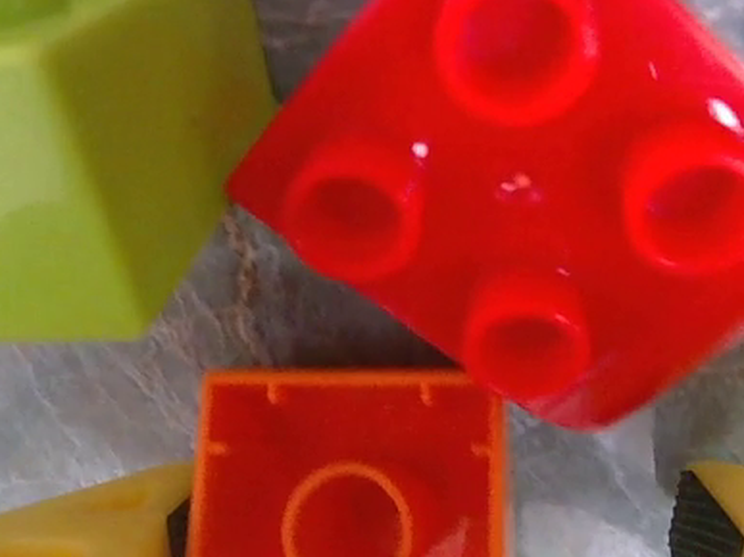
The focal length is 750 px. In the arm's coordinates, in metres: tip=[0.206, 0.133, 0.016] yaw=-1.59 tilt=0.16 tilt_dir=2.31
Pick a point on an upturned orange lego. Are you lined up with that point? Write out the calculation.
Upturned orange lego: pixel (345, 527)
Spot straight below the gripper: (453, 474)
Error right in the picture ≈ -0.009 m
Error up in the picture ≈ 0.014 m (as if seen from straight overhead; perspective puts the point's pixel below the landing spot)
Picture right, in the arm's axes = (cos(yaw), sin(yaw)) = (cos(-1.59), sin(-1.59)) = (-0.019, -1.000)
Picture up, in the arm's axes = (-sin(yaw), cos(yaw)) = (1.000, -0.019)
Move = error right × picture right + error up × picture up = -0.009 × (-0.019, -1.000) + 0.014 × (1.000, -0.019) = (0.014, 0.009) m
Target = tip + move = (0.206, 0.133) + (0.014, 0.009) = (0.220, 0.142) m
Length of the move = √(0.014² + 0.009²) = 0.017 m
Lined up (within 0.02 m)? 0.017 < 0.02, so yes
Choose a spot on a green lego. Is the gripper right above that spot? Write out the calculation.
Green lego: pixel (18, 143)
Spot straight below the gripper: (453, 474)
Error right in the picture ≈ -0.020 m
Error up in the picture ≈ 0.062 m
Picture right, in the arm's axes = (cos(yaw), sin(yaw)) = (cos(-1.59), sin(-1.59)) = (-0.019, -1.000)
Picture up, in the arm's axes = (-sin(yaw), cos(yaw)) = (1.000, -0.019)
Move = error right × picture right + error up × picture up = -0.020 × (-0.019, -1.000) + 0.062 × (1.000, -0.019) = (0.062, 0.019) m
Target = tip + move = (0.206, 0.133) + (0.062, 0.019) = (0.268, 0.152) m
Length of the move = √(0.062² + 0.019²) = 0.065 m
Lined up (within 0.02 m)? 0.065 ≥ 0.02, so no
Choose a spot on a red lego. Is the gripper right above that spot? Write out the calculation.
Red lego: pixel (566, 219)
Spot straight below the gripper: (453, 474)
Error right in the picture ≈ 0.009 m
Error up in the picture ≈ 0.051 m
Picture right, in the arm's axes = (cos(yaw), sin(yaw)) = (cos(-1.59), sin(-1.59)) = (-0.019, -1.000)
Picture up, in the arm's axes = (-sin(yaw), cos(yaw)) = (1.000, -0.019)
Move = error right × picture right + error up × picture up = 0.009 × (-0.019, -1.000) + 0.051 × (1.000, -0.019) = (0.051, -0.010) m
Target = tip + move = (0.206, 0.133) + (0.051, -0.010) = (0.257, 0.123) m
Length of the move = √(0.051² + (-0.010)²) = 0.052 m
Lined up (within 0.02 m)? 0.052 ≥ 0.02, so no
